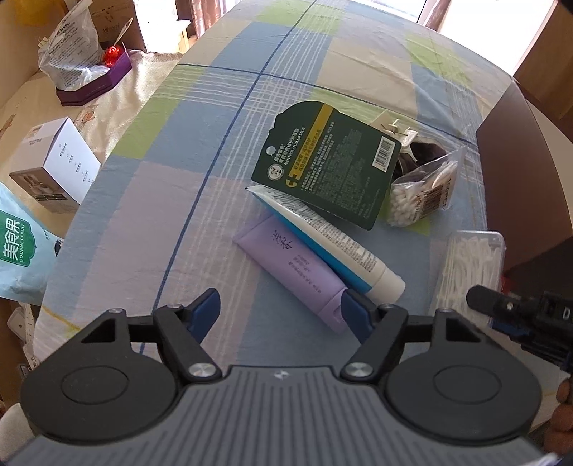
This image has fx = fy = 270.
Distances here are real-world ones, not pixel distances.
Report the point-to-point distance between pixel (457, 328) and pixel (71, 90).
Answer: 1038 millimetres
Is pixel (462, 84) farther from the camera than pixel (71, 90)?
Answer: nope
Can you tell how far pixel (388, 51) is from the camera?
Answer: 370 millimetres
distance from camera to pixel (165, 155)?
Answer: 240 millimetres
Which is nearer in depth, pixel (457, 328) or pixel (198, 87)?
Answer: pixel (457, 328)
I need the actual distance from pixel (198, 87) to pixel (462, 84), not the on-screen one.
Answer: 471 millimetres
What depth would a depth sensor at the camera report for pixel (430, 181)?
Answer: 200 millimetres
